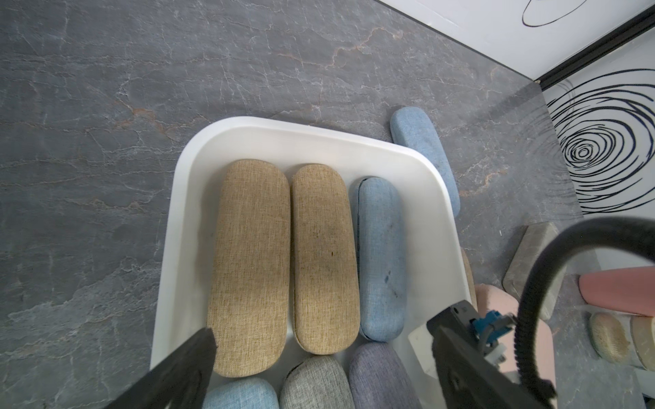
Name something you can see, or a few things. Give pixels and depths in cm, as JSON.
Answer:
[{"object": "white storage bin", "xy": [173, 227], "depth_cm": 13.6}]

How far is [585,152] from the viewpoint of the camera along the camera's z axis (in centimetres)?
58.7

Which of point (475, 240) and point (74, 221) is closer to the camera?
point (74, 221)

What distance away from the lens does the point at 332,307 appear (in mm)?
191

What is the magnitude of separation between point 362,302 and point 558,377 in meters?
0.383

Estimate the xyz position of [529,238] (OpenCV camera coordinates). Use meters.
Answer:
(0.349, 0.052, 0.390)

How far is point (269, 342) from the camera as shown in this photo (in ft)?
0.562

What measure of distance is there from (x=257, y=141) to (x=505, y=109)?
1.868 ft

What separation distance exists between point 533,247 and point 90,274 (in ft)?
1.796

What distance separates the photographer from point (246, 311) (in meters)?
0.168

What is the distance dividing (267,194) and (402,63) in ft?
1.129

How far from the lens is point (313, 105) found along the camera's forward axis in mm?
292

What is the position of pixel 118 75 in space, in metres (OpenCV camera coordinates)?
(-0.190, -0.113, 0.210)

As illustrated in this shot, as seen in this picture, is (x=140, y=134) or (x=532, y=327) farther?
(x=140, y=134)

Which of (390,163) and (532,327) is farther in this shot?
(390,163)

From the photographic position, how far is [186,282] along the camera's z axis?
14.7 centimetres

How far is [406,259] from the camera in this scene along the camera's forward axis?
25.1cm

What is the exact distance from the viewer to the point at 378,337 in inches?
8.50
